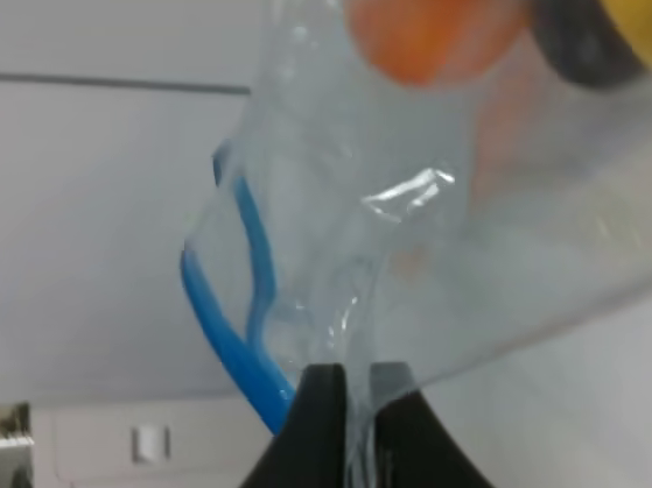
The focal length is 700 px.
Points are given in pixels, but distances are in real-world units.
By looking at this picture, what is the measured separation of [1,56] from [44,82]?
0.034 metres

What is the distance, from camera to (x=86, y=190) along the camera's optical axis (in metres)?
0.514

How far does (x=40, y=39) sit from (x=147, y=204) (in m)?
0.138

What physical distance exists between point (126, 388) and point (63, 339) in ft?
0.191

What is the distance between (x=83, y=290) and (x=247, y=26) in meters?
0.231

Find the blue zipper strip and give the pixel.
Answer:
[218, 325]

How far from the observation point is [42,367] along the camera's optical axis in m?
0.521

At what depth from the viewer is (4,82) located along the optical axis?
1.650 ft

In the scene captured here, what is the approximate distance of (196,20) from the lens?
0.519 m

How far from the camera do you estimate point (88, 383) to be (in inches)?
20.69

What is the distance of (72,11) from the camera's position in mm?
506

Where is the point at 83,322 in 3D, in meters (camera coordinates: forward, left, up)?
(0.522, 0.178, -0.057)

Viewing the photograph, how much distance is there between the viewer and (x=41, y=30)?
50.4cm

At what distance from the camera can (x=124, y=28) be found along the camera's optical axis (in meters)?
0.511

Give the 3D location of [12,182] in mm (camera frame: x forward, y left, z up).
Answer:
(508, 224, 44)
